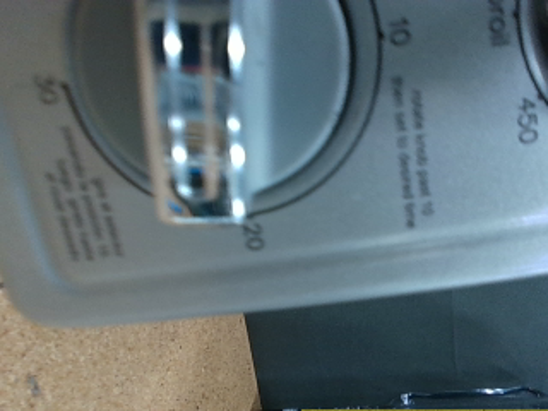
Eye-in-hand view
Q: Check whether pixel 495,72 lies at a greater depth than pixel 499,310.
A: no
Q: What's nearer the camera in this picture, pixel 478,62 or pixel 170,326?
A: pixel 478,62
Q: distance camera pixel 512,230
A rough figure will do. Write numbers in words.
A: seventy-eight millimetres
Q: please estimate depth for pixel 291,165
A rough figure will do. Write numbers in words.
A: seventy-one millimetres
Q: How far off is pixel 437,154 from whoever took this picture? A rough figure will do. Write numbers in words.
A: seventy-four millimetres
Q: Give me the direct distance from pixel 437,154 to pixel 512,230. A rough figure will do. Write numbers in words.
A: sixteen millimetres
